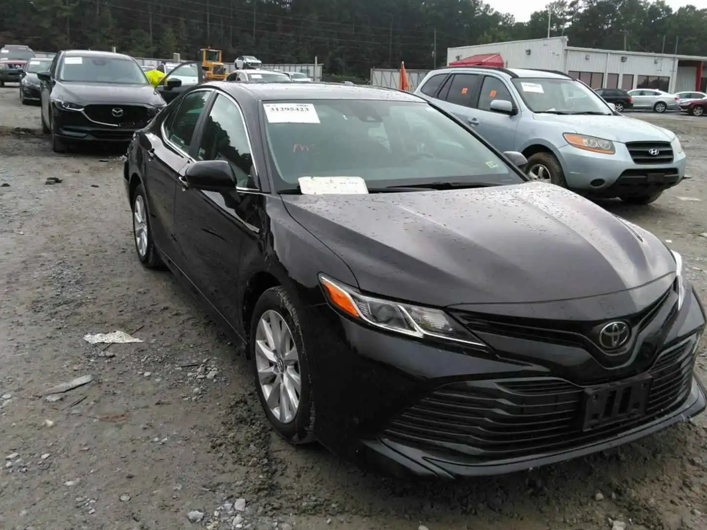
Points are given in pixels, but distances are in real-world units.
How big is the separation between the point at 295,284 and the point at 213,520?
3.17ft

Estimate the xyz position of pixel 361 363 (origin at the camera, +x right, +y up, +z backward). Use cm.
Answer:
(3, -36, -247)

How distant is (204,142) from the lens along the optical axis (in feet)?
13.6

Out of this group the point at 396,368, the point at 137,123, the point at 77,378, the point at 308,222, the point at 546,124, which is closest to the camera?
the point at 396,368

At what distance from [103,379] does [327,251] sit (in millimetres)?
1735

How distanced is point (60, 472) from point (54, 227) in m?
4.40

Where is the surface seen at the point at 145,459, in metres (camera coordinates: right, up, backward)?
(-0.92, -0.86, -2.98)

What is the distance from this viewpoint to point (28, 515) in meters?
2.60

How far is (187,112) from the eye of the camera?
4736 mm

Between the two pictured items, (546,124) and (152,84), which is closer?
(546,124)

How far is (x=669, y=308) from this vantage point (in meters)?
2.73

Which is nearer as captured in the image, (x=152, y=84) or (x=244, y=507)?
(x=244, y=507)

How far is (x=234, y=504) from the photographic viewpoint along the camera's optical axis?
2.70 metres

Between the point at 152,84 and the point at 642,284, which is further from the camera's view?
the point at 152,84

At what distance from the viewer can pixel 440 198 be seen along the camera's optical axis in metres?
3.27

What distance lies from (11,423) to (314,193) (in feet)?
5.99

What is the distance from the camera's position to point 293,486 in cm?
281

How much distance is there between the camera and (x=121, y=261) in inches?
225

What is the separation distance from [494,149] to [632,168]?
163 inches

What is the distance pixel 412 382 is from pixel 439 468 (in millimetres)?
329

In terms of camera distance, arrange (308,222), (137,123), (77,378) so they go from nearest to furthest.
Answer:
(308,222), (77,378), (137,123)

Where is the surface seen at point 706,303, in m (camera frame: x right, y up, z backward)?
(2.60, -0.28, -4.93)

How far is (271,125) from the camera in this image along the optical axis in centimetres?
365
